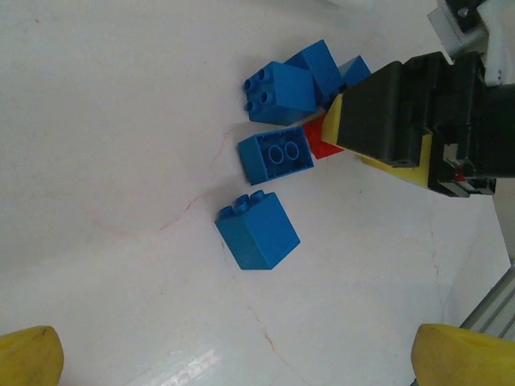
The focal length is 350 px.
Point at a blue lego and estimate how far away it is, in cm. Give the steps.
Pixel: (256, 229)
Opposite edges: (228, 247), (286, 216)
Span in the image = sqrt((286 - 228)^2 + (247 - 216)^2) = 66 px
Actual span: about 4.3 cm
Depth = focal length * actual span / span in the image = 350 * 4.3 / 66 = 22.8 cm
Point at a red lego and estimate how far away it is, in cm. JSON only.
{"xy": [315, 125], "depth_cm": 27.3}
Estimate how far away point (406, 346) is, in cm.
33.2
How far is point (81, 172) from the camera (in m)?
0.189
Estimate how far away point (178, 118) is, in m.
0.226
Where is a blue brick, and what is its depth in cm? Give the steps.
Pixel: (279, 93)
Opposite edges: (246, 96), (312, 90)
Span in the image = sqrt((312 - 246)^2 + (96 - 90)^2) = 66 px
Actual span: about 4.7 cm
Depth = focal length * actual span / span in the image = 350 * 4.7 / 66 = 24.9 cm
